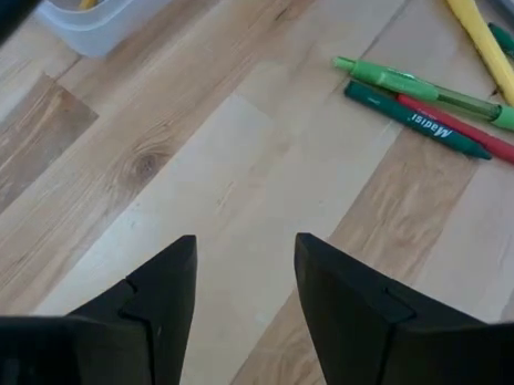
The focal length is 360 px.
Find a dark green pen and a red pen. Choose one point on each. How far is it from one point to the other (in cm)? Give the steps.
Dark green pen: pixel (413, 120), depth ≈ 19.9 cm
Red pen: pixel (509, 151), depth ≈ 19.9 cm
Offset in the image plane ≈ 5.7 cm
Depth offset = 19.9 - 19.9 = 0.0 cm
Straight-line distance = sqrt(offset in the image plane^2 + depth offset^2) = sqrt(5.7^2 + 0.0^2) = 5.7 cm
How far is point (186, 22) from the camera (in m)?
0.209
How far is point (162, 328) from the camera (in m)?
0.064
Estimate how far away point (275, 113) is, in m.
0.198
